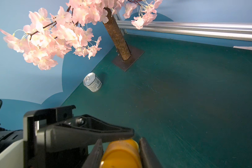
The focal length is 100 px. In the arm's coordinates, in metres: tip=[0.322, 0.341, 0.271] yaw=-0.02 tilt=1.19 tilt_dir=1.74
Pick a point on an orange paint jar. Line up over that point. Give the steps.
Orange paint jar: at (121, 161)
Spot straight below the gripper: (161, 166)
Gap right in the picture ≈ 0.009 m, after correcting for the viewing angle (in raw pixels, the point is left of the landing spot)
Gap up in the picture ≈ -0.013 m, after correcting for the viewing angle (in raw pixels, the point is above the landing spot)
Picture right, in the arm's axes = (cos(yaw), sin(yaw)) = (cos(-0.02), sin(-0.02)) = (1.000, -0.020)
Picture up, in the arm's axes = (-sin(yaw), cos(yaw)) = (0.020, 1.000)
Move = gap right × picture right + gap up × picture up = 0.009 × (1.000, -0.020) + (-0.013) × (0.020, 1.000) = (0.009, -0.013) m
New position = tip + move = (0.322, 0.341) + (0.009, -0.013) = (0.331, 0.328) m
Distance to move = √(0.009² + (-0.013)²) = 0.016 m
Lined up before the move (within 0.02 m)? 0.016 < 0.02, so yes
